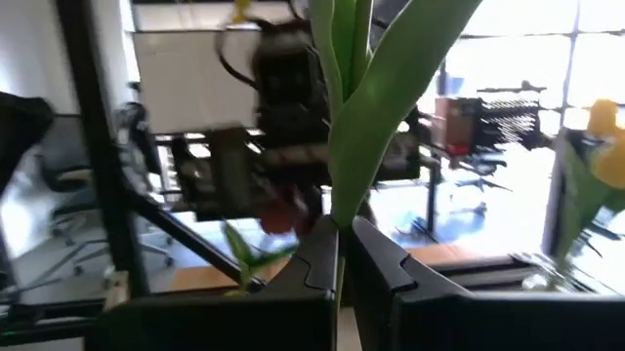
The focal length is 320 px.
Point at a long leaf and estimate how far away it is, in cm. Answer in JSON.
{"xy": [424, 30], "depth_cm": 7.7}
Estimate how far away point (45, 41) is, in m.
2.87
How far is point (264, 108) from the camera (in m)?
0.23
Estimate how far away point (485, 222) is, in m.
2.78
